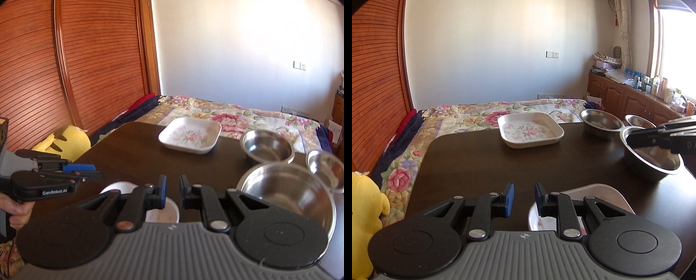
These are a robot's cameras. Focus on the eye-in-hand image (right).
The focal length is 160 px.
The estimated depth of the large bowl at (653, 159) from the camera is 31 cm.
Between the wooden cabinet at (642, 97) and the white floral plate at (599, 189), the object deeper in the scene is the wooden cabinet.
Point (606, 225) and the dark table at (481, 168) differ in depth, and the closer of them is point (606, 225).
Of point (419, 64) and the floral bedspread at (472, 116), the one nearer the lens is the floral bedspread at (472, 116).
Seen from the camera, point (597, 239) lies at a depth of 5 cm.
